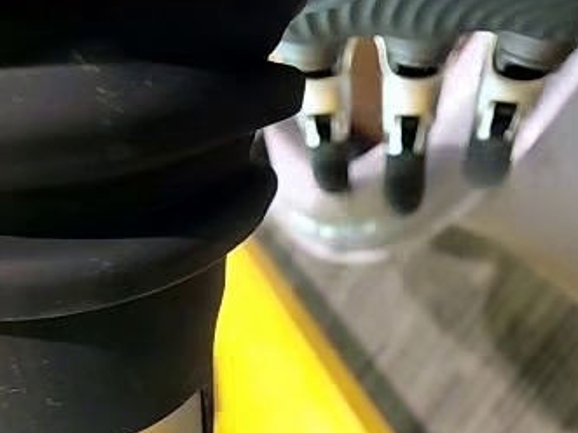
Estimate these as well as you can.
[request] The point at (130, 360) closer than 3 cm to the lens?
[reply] No.
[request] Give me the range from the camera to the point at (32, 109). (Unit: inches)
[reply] The depth is 1.9 in.
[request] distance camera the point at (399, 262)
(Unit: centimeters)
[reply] About 73.4 cm from the camera.
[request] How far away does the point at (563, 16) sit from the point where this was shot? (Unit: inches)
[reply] Roughly 3.8 in from the viewpoint.
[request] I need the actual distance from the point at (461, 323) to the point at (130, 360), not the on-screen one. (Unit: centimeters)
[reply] Roughly 63.1 cm.
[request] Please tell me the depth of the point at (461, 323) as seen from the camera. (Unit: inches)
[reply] Its depth is about 25.0 in.
